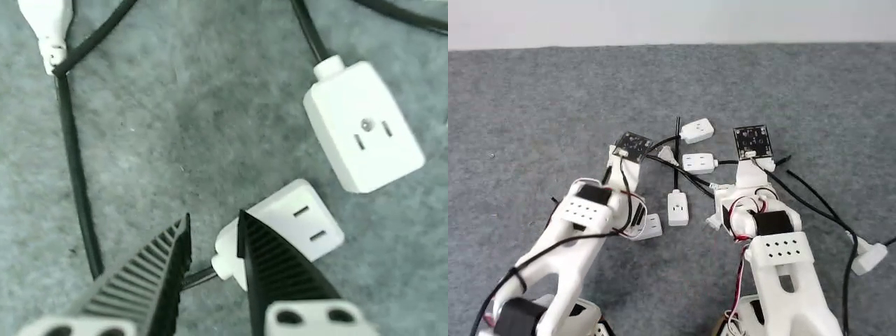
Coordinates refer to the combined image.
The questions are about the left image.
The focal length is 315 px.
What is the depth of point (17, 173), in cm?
14.9
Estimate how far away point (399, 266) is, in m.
0.15
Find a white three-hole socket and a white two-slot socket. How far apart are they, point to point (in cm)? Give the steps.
White three-hole socket: pixel (364, 133), depth ≈ 12.7 cm
White two-slot socket: pixel (297, 224), depth ≈ 12.9 cm
Gap in the image plane ≈ 4.5 cm
Depth gap = 12.9 − 12.7 = 0.2 cm
Distance = √(gap in the image plane² + depth gap²) = √(4.5² + 0.2²) = 4.5 cm
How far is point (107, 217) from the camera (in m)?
0.15
